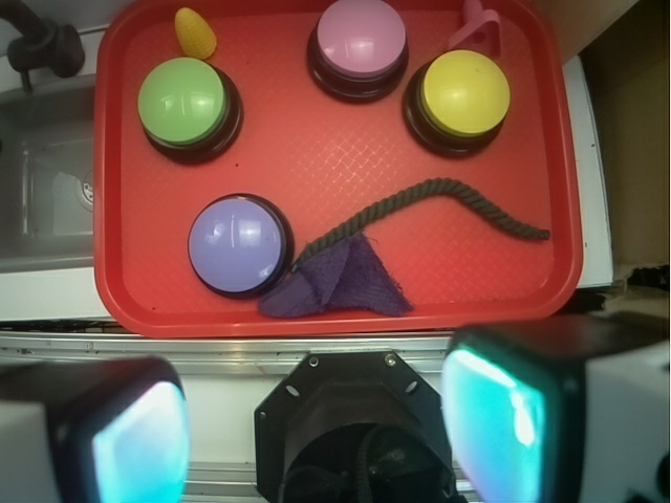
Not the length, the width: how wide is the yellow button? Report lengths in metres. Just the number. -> 0.073
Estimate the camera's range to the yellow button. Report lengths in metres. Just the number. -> 0.272
